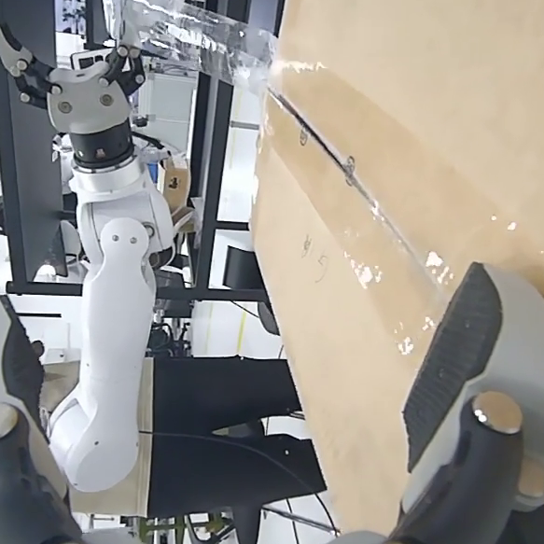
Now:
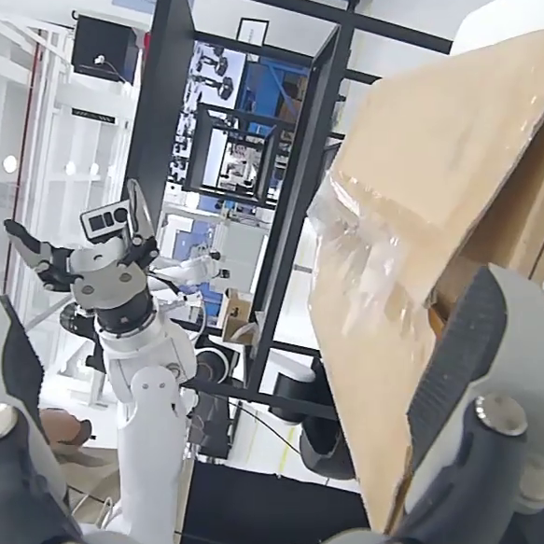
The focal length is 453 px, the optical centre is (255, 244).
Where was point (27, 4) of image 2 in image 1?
out of view
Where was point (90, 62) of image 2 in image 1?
out of view
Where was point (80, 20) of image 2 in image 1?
out of view
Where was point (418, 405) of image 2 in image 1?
on the gripper
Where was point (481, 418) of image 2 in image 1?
on the gripper
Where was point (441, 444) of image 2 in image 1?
on the gripper
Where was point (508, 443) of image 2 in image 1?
on the gripper
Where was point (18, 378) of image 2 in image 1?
on the gripper
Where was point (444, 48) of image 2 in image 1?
out of view
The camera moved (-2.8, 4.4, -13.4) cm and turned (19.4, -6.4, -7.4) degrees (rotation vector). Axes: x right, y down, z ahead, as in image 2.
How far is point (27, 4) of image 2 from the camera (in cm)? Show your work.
In image 1: out of view, so can't triangulate
Estimated depth ~ 361.3 cm
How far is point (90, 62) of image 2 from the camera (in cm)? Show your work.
In image 1: out of view, so can't triangulate
Estimated depth ~ 386.8 cm
